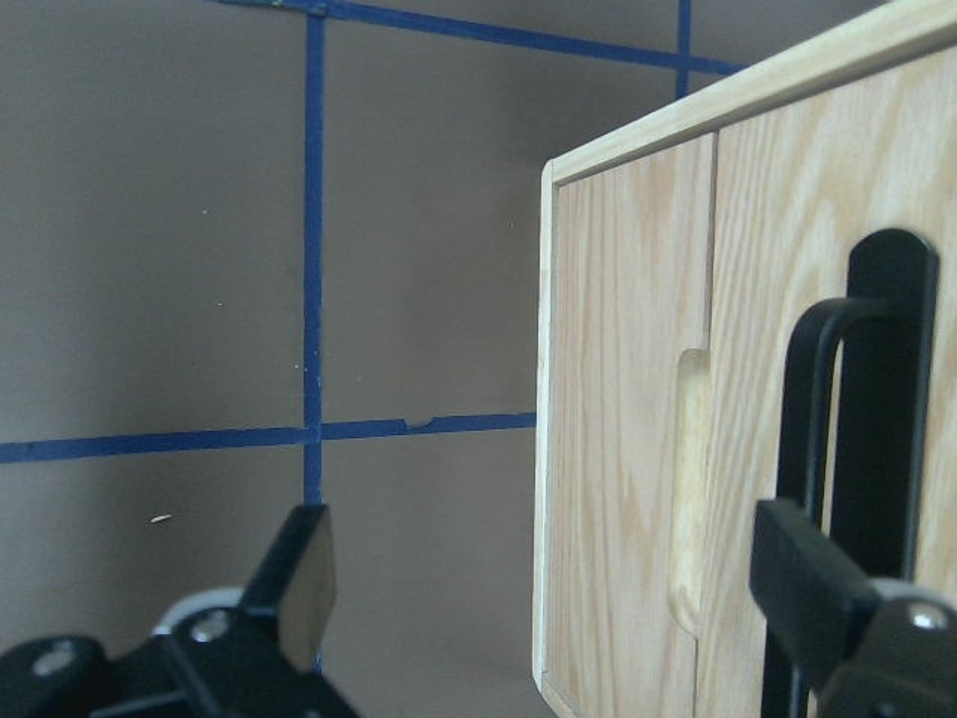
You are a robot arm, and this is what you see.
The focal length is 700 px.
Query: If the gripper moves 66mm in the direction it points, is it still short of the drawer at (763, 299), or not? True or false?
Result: true
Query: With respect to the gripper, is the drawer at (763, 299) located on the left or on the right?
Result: right
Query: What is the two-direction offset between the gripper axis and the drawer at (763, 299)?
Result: right: 83mm, up: 39mm
